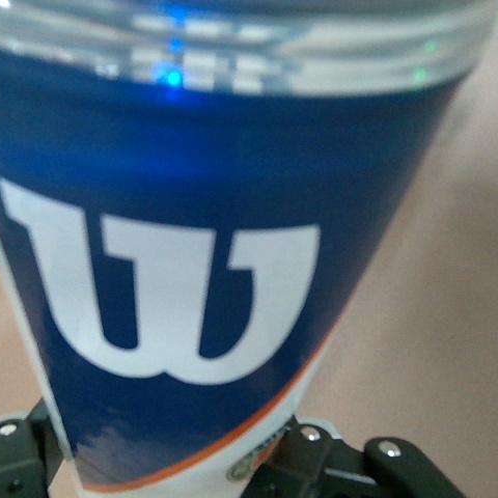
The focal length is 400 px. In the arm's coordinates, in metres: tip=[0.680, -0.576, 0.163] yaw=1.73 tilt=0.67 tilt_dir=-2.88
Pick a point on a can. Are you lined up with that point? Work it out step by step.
Can: at (170, 259)
Where the gripper would land, going straight down: (168, 405)
Offset right in the picture ≈ 0.019 m
Offset up in the picture ≈ -0.009 m, ignoring height (the point only appears above the landing spot because of the viewpoint)
Picture right, in the arm's axes = (cos(yaw), sin(yaw)) = (cos(1.73), sin(1.73)) = (-0.159, 0.987)
Picture up, in the arm's axes = (-sin(yaw), cos(yaw)) = (-0.987, -0.159)
Move = offset right × picture right + offset up × picture up = 0.019 × (-0.159, 0.987) + (-0.009) × (-0.987, -0.159) = (0.006, 0.020) m
Goal = tip + move = (0.680, -0.576) + (0.006, 0.020) = (0.686, -0.556) m
Distance to move = √(0.006² + 0.020²) = 0.021 m
Lined up (within 0.02 m)? 0.021 ≥ 0.02, so no
